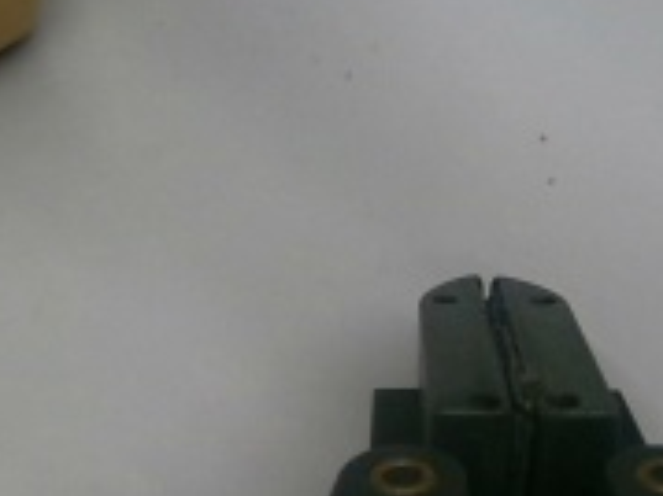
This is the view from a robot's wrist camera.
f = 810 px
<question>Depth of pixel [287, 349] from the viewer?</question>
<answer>11.0 cm</answer>
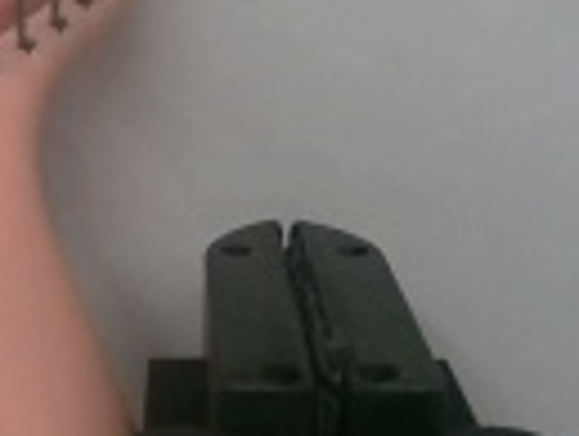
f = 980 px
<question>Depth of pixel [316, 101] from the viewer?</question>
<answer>12.7 cm</answer>
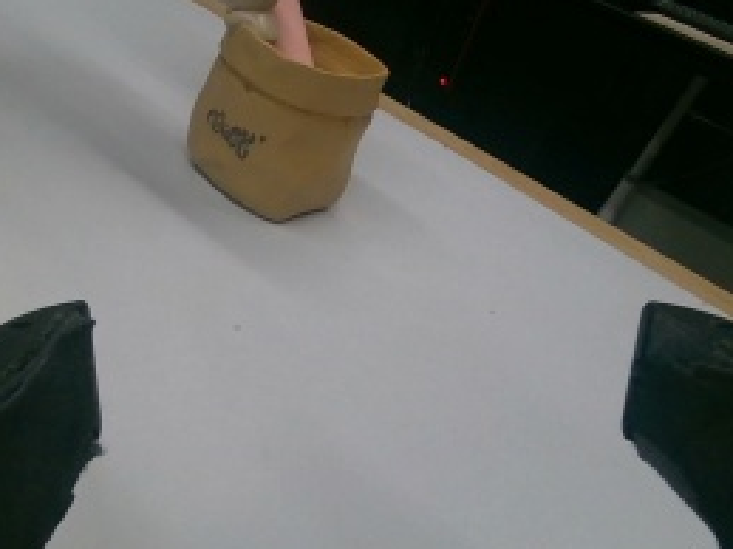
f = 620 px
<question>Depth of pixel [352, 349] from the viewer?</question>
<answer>24.1 cm</answer>
